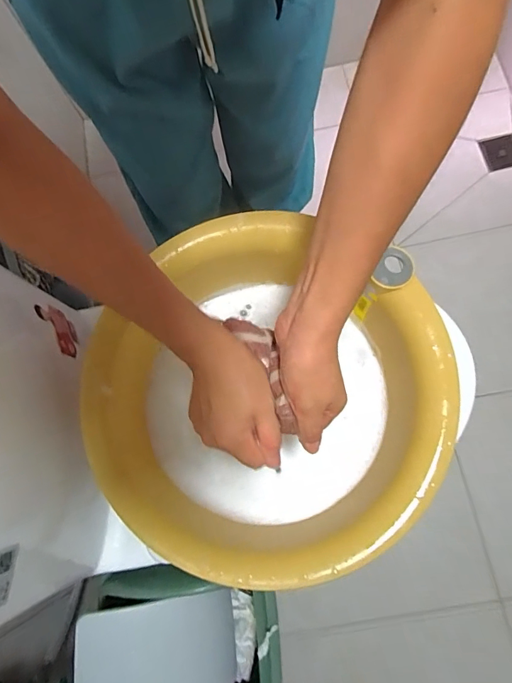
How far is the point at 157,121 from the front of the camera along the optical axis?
18.88 inches

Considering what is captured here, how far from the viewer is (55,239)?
272 mm

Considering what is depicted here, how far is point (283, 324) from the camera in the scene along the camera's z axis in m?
0.317

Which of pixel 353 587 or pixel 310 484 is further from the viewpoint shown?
pixel 353 587

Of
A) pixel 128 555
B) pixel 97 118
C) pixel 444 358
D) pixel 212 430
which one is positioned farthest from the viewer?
pixel 128 555

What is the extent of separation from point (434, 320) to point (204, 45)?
14.34 inches

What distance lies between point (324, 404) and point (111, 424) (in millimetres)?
230

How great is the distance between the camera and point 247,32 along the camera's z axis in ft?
1.420

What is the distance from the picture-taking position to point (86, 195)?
0.296 m

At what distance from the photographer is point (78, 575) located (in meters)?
0.507

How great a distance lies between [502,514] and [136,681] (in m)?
0.754

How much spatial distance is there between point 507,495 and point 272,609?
1.909 ft

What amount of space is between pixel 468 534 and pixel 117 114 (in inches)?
38.71

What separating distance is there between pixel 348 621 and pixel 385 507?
64.3 cm

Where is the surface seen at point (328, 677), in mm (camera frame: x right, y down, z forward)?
(142, 664, 795)

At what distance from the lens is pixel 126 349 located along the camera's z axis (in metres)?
0.451

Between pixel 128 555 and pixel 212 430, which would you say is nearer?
pixel 212 430

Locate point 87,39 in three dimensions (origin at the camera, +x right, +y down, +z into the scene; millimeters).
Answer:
(-170, -303, 405)

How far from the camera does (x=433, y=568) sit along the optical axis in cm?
84.4

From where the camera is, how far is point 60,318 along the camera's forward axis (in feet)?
1.736

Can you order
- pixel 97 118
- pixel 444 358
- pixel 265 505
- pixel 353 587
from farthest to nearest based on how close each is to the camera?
pixel 353 587, pixel 97 118, pixel 265 505, pixel 444 358

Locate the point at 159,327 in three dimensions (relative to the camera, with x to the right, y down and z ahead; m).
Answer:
(-0.074, -0.010, 0.307)
